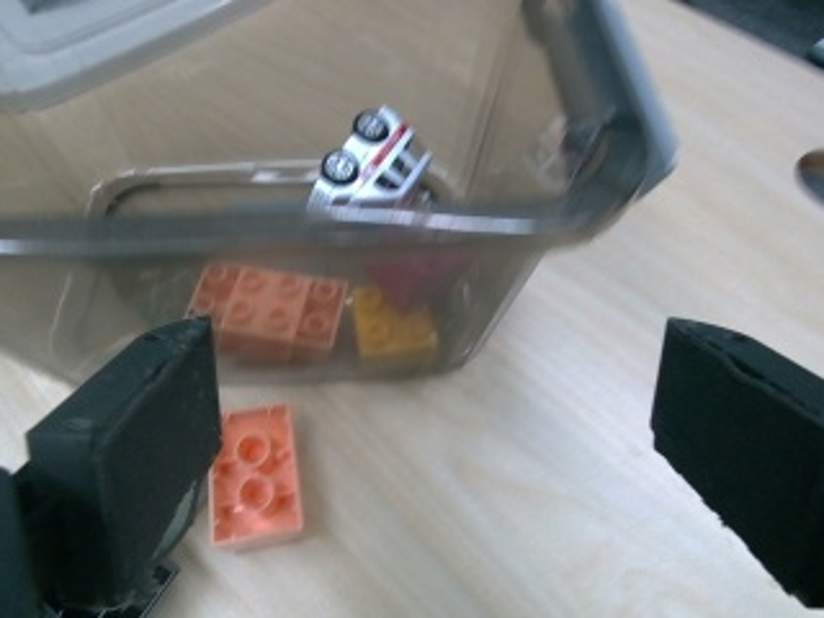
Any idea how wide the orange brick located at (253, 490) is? About 3.3 cm, judging by the image.
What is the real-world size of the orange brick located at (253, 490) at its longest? close to 4.9 cm
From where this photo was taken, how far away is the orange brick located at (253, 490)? 20.4 cm from the camera.
